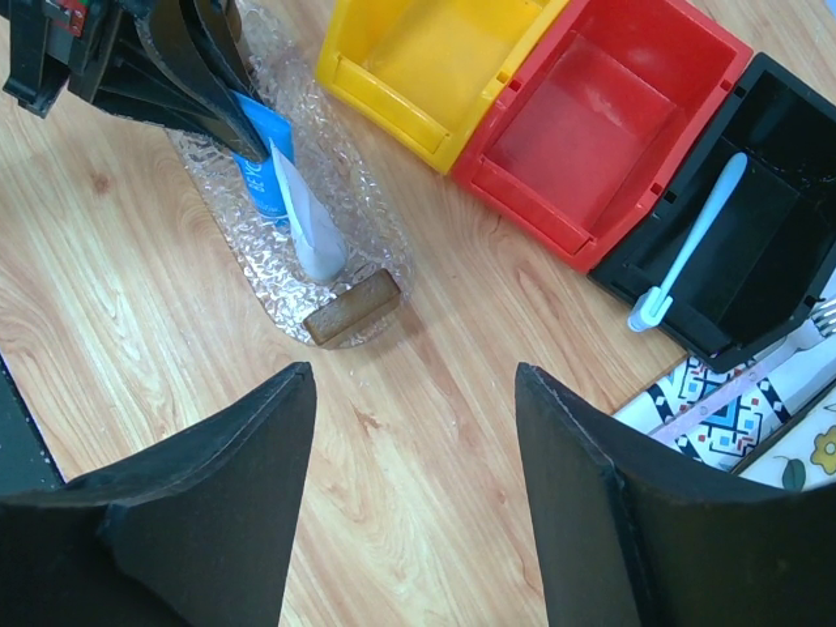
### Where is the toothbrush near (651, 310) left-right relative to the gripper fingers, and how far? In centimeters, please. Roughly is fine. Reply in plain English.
My estimate is 16cm to the right.

